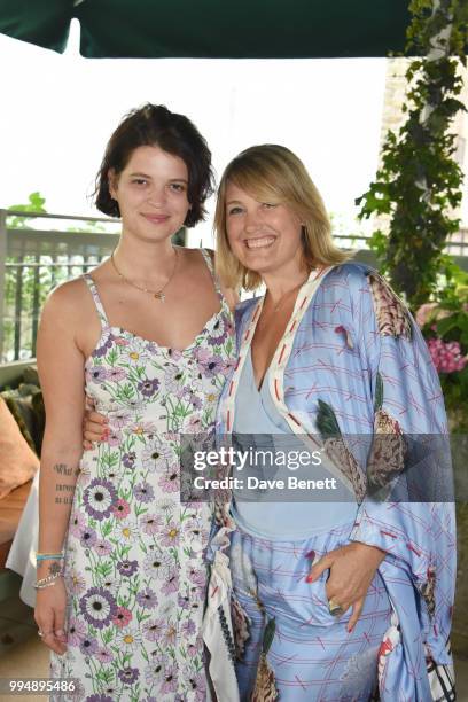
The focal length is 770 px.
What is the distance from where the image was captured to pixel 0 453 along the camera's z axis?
10.9 ft

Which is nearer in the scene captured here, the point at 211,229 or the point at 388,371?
the point at 388,371

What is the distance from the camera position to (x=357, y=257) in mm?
4992

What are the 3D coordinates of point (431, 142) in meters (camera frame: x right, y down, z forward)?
(0.95, -1.00, 3.70)

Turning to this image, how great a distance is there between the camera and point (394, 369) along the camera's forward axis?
1498 millimetres

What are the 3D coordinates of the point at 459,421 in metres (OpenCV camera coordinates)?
(0.92, 0.29, 3.14)

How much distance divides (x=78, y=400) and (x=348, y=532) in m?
0.61

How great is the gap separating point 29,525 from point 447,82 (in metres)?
2.73

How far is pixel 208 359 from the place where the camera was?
166 cm

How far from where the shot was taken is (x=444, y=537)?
5.17 ft

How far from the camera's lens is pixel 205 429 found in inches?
64.6

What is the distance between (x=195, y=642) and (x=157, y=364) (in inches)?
23.8

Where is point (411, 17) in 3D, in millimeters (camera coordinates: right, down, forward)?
(795, -1496, 3459)

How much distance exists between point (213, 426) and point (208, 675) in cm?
55

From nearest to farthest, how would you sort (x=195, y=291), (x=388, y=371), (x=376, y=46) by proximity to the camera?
(x=388, y=371)
(x=195, y=291)
(x=376, y=46)

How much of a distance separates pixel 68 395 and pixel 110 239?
131 inches

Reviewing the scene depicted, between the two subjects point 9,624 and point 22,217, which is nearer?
point 9,624

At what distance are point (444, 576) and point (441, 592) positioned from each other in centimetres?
3

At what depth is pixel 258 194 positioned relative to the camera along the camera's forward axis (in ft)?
5.40

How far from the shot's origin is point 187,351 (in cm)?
164

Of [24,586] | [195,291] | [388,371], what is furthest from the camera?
[24,586]

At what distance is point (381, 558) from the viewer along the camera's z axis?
4.89ft

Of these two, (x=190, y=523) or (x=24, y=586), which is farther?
(x=24, y=586)
